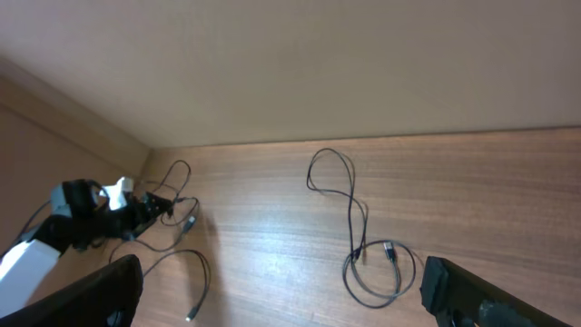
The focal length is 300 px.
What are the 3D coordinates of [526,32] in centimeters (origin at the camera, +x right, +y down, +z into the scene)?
(29.8, -16.3, 36.3)

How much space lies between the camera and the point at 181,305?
0.681m

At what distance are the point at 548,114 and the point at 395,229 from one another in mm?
310

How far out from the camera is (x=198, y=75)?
602 millimetres

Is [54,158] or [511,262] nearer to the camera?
[511,262]

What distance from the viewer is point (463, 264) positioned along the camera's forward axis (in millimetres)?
467

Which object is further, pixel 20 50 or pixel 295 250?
pixel 20 50

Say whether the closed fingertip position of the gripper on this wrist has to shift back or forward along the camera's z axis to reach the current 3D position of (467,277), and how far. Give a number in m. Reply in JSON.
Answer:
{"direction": "back", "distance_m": 0.018}

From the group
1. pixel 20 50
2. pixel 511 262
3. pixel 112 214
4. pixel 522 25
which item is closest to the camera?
pixel 522 25

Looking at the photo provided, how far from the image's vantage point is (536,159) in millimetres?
487

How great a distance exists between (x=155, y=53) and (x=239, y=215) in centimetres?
40.1

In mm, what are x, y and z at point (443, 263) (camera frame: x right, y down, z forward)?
(47, 30, 88)

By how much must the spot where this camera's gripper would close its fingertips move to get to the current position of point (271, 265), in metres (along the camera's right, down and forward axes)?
(-0.032, 0.182, 0.527)

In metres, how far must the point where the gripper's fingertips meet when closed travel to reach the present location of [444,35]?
0.421

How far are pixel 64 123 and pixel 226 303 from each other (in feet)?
2.225

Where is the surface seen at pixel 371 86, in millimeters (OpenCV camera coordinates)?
(148, -133, 515)

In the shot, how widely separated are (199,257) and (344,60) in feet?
1.841

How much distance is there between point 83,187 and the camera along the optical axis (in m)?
0.583

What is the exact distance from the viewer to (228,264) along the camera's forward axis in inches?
26.56

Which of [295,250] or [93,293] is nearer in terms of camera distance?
[93,293]

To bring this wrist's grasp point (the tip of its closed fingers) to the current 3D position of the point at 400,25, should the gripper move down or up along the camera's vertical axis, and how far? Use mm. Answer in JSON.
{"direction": "up", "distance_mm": 221}

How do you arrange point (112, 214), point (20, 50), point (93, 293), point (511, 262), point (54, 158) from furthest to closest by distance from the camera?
1. point (54, 158)
2. point (20, 50)
3. point (112, 214)
4. point (511, 262)
5. point (93, 293)

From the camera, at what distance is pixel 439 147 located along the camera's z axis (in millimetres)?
572

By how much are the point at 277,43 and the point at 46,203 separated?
0.775 metres

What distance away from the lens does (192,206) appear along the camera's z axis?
2.680 ft

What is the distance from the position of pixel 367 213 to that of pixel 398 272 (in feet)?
0.400

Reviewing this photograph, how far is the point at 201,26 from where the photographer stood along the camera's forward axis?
48.0 cm
